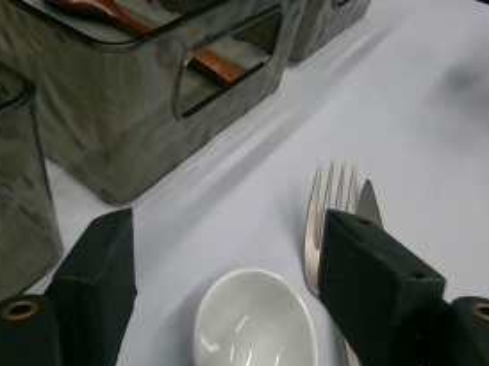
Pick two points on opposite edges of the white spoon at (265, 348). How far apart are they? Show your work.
True span ≈ 4.2 cm
Edge pixels: (193, 348), (316, 348)
Span in pixels = 316 − 193 = 123 px
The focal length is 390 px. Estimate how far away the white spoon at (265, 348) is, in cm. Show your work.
Depth = focal length × true span / span in pixels = 390 × 4.2 / 123 = 13.3 cm
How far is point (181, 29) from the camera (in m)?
0.13
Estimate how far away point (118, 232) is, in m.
0.09
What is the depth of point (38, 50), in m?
0.14
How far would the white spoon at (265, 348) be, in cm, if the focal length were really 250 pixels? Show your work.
Depth = focal length × true span / span in pixels = 250 × 4.2 / 123 = 8.5 cm
